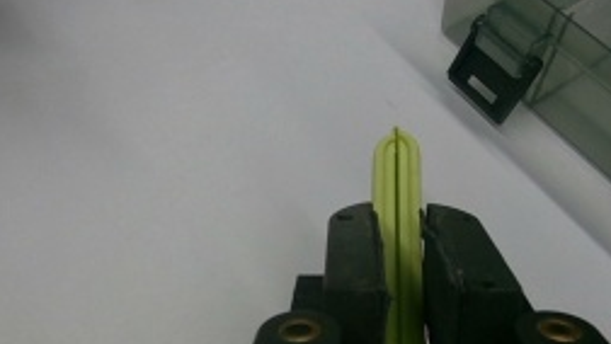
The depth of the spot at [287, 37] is 0.212 metres.
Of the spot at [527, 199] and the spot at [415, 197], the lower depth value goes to the spot at [415, 197].
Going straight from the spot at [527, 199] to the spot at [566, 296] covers 0.033 metres.
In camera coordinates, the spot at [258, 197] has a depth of 0.172 metres.
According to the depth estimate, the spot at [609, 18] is 0.168 metres from the camera.
